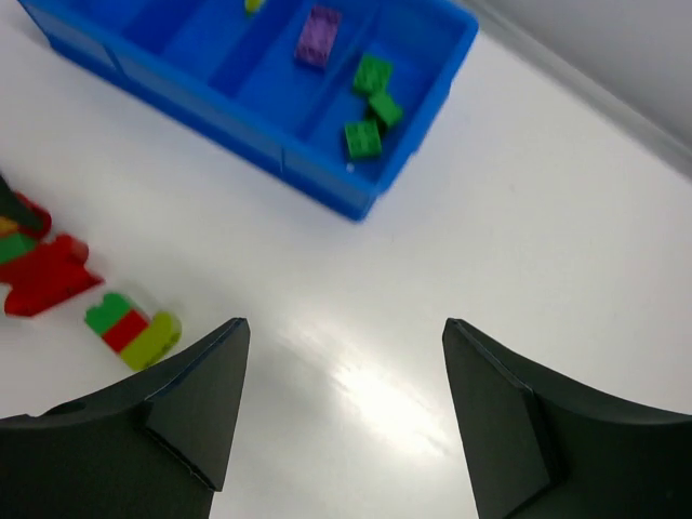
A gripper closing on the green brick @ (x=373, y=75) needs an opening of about 1.3in.
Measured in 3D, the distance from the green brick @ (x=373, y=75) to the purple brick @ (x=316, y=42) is 2.5in.
